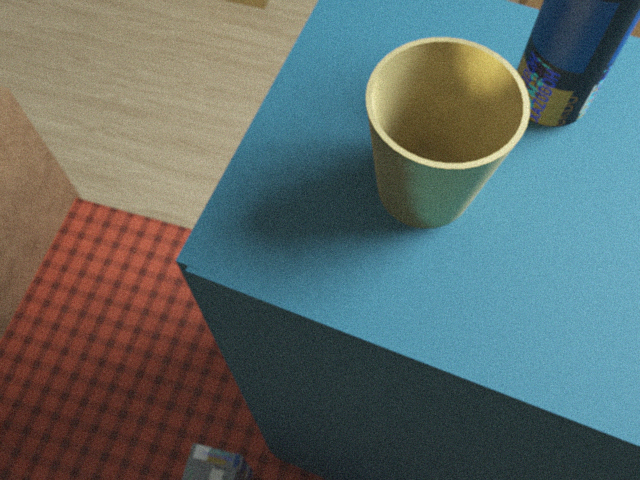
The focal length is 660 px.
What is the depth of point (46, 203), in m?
1.24
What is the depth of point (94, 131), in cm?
250.5
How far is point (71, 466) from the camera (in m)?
1.11
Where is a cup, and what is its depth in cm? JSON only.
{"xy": [441, 124], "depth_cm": 41.4}
